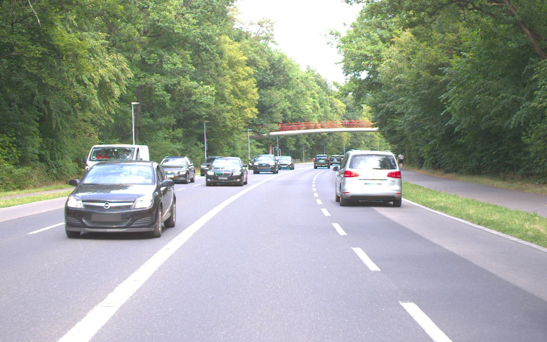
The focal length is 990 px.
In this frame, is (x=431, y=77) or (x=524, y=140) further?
(x=431, y=77)

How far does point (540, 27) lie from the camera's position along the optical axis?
3984 centimetres

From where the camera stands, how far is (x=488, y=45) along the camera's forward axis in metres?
45.4

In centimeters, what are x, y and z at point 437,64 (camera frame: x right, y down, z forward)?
(900, -584, 5429)

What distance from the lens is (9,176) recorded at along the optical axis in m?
46.0

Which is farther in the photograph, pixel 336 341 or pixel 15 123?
pixel 15 123

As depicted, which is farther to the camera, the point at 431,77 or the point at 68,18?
the point at 431,77

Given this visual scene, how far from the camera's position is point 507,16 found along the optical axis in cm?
4115

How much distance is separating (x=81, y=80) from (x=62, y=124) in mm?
2773

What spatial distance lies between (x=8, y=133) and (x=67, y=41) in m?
5.73

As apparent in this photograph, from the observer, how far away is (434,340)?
825cm

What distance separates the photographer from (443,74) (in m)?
56.7

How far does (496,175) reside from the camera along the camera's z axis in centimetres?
5301

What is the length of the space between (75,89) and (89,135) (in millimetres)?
20662

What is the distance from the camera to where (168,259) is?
14626mm

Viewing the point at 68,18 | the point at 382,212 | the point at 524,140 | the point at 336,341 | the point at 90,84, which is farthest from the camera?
the point at 90,84

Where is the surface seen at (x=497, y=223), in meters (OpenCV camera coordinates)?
(5.06, 1.17, 22.28)

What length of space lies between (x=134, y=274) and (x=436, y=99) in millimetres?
45263

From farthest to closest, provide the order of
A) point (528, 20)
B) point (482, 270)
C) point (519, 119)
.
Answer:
point (519, 119) > point (528, 20) > point (482, 270)

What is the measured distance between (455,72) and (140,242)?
1262 inches

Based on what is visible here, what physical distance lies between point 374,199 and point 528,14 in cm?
1357

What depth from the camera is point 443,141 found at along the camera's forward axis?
63.6 m

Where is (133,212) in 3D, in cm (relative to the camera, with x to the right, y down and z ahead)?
(-255, 75, 1806)
